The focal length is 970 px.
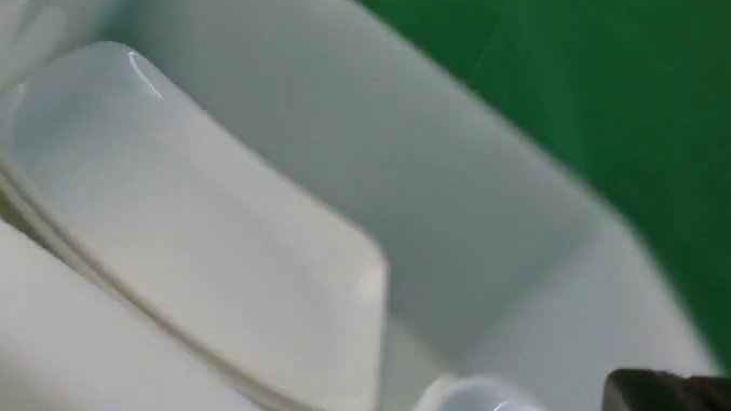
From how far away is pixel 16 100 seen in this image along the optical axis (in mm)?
473

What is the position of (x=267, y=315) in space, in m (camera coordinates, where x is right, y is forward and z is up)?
(-0.053, 0.529, -0.060)

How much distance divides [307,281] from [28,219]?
20.8cm

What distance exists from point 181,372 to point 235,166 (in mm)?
451

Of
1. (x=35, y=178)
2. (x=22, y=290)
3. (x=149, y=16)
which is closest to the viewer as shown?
(x=22, y=290)

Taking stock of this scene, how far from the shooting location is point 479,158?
654mm

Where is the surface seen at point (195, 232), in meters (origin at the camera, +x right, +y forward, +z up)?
(-0.095, 0.542, -0.015)

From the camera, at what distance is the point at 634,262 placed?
2.074 ft

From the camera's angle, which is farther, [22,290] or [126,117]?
[126,117]

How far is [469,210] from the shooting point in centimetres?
66.5

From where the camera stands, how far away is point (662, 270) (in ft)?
2.37

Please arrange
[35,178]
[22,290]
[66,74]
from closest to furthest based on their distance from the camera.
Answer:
[22,290] → [35,178] → [66,74]

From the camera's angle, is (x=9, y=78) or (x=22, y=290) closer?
(x=22, y=290)

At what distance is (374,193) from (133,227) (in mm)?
205

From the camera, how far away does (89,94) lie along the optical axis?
552 mm

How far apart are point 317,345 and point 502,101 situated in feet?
0.78

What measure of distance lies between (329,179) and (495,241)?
121 mm

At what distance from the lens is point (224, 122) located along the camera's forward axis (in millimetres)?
646

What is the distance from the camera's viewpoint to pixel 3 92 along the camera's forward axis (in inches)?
18.40

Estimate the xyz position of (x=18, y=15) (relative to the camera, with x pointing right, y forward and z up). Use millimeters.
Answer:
(-156, 431, 86)

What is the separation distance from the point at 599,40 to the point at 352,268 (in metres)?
0.23

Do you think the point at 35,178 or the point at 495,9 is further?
the point at 495,9

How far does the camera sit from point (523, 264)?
678 millimetres
